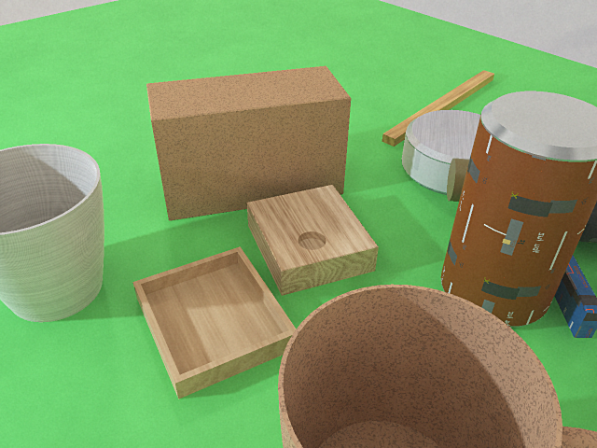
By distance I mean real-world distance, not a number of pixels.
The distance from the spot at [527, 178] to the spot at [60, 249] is 0.234 m.
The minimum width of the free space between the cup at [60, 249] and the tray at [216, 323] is 0.021 m.
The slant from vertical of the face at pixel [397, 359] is 5 deg.
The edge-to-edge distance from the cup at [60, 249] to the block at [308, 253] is 0.095 m.
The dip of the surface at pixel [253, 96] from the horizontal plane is 0 deg.
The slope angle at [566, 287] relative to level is 90 deg.
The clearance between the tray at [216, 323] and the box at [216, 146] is 0.055 m.
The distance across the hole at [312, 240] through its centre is 0.018 m.
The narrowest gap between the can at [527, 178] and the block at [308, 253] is 0.041 m.
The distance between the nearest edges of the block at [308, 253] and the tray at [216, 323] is 0.010 m.
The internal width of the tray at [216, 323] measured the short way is 0.062 m.
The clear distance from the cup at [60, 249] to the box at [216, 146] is 0.047 m.
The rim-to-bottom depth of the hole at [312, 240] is 0.006 m.
